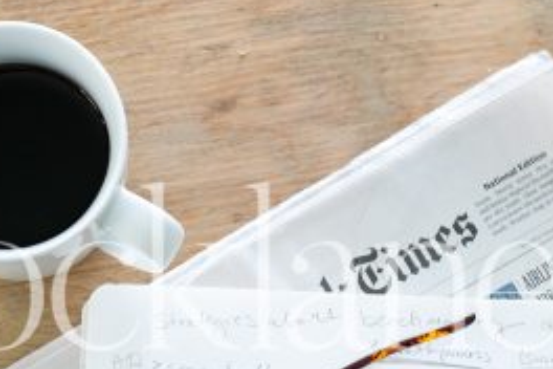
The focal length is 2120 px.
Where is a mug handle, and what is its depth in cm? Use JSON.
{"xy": [139, 233], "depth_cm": 76.5}
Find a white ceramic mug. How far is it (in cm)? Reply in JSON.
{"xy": [112, 200], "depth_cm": 75.3}
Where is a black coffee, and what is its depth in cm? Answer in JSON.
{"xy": [11, 156], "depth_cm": 78.5}
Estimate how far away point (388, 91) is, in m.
0.835
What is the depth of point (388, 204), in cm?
83.1
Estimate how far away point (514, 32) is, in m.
0.839
